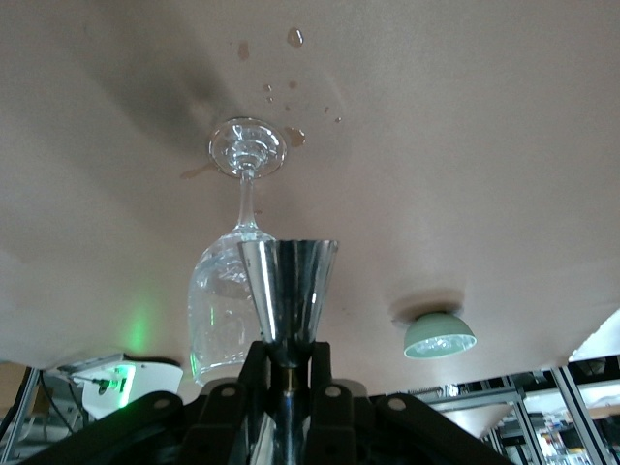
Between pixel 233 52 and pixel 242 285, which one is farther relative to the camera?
pixel 233 52

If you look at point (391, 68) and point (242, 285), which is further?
point (391, 68)

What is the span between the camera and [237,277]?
23.9 cm

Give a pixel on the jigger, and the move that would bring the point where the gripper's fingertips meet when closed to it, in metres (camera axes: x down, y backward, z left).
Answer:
(288, 291), offset (-0.042, 0.024, -0.001)

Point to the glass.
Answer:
(232, 300)

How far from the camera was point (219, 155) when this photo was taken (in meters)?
0.333

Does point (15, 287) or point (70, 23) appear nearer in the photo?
point (70, 23)

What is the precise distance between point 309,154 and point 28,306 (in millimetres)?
481

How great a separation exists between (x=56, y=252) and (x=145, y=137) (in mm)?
225

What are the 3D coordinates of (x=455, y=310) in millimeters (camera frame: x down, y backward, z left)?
(139, -703, -268)

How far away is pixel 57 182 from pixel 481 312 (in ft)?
2.324

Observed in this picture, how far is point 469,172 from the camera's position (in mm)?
387

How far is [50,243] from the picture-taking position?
0.419 metres

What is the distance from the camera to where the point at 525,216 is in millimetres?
464

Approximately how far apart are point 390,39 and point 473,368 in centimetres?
108.0

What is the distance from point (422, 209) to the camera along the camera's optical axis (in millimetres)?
433

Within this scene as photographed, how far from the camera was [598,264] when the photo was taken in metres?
0.600

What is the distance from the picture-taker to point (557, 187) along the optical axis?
1.378ft

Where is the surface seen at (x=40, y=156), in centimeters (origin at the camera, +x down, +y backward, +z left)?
(-6.9, -31.8, 23.3)
